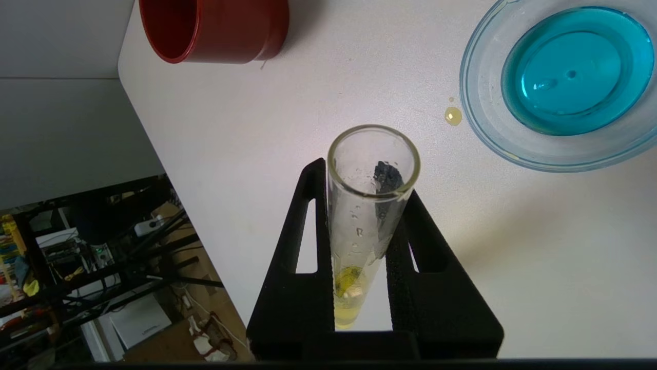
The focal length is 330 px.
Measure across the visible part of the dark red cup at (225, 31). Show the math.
True size ≈ 11.1 cm
Endpoints: (145, 31), (287, 31)
Apparent size = 287 - 145 = 142 px
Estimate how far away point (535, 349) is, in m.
0.215
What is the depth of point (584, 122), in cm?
17.2
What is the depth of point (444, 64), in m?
0.213
